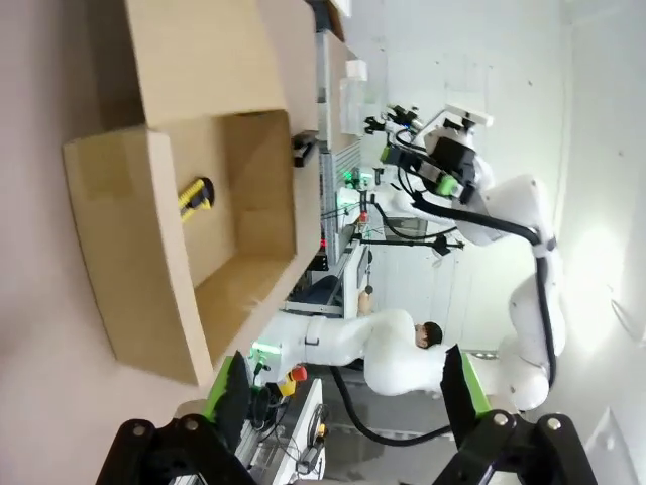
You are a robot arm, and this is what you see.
viewer distance to the spot at <105, 170> (mm) = 199
Euclidean the spot at <406, 90>–the spot at <88, 88> (mm) = 2900
camera-nearest of the spot at <150, 417> and the spot at <433, 101> = spot at <150, 417>
the spot at <406, 90> camera distance (mm) = 2735
closer one (the spot at <608, 201>, the spot at <21, 238>) = spot at <21, 238>
